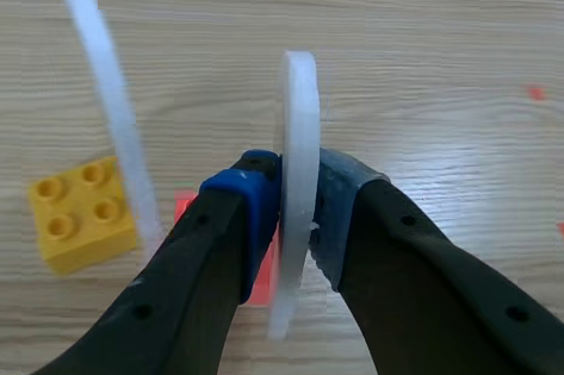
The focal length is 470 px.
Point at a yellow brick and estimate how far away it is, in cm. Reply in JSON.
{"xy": [81, 214], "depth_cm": 16.2}
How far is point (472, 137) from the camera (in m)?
0.234
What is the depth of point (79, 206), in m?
0.164
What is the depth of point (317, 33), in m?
0.261
